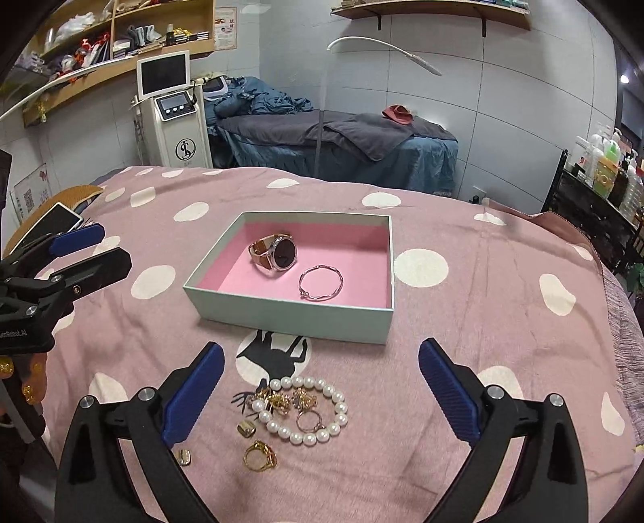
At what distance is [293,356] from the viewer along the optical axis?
0.680 ft

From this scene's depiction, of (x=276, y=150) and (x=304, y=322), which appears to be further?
(x=276, y=150)

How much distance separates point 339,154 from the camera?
844mm

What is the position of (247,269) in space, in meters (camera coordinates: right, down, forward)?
(-0.094, 0.010, 0.305)

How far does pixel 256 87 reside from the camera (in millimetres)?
1513

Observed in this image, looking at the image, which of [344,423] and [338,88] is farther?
[338,88]

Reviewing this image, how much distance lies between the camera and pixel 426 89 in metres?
1.05

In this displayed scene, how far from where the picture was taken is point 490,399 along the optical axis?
0.192 feet

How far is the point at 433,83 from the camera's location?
1000 mm

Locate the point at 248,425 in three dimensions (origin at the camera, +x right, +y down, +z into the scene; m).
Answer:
(-0.056, 0.124, 0.153)

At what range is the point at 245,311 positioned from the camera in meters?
0.22

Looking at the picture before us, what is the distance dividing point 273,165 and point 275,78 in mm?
1563

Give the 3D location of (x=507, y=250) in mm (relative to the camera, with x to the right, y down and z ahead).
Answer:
(264, -19, 283)

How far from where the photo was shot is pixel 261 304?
0.20 meters

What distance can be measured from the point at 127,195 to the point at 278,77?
2.20m

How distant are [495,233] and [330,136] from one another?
0.69m

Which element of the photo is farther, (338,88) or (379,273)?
(338,88)

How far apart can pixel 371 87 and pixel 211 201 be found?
144.9 cm

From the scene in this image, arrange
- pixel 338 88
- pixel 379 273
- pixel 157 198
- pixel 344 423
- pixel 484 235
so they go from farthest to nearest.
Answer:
pixel 338 88, pixel 157 198, pixel 484 235, pixel 379 273, pixel 344 423

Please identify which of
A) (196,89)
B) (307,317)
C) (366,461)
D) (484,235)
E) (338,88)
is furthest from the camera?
(338,88)

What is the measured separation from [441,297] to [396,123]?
0.77 meters

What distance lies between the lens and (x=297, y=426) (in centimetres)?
15.4

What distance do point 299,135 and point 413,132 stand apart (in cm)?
47.5
